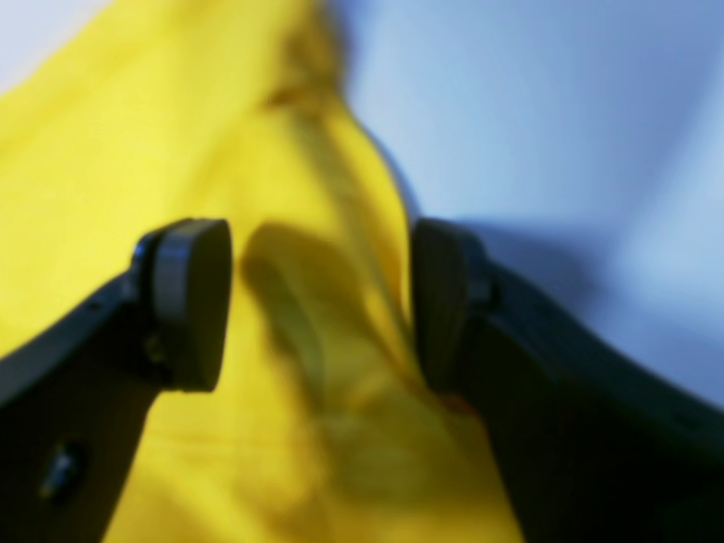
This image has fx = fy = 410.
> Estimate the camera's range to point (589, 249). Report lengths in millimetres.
I'd say 118 mm.
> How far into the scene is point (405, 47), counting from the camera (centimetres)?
The camera is 12.6 cm from point (405, 47).
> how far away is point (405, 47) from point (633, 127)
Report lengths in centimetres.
My estimate is 6.6 cm.
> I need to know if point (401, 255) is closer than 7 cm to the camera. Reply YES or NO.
NO
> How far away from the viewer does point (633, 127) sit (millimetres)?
Around 117 mm.
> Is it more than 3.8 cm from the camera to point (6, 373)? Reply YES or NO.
YES
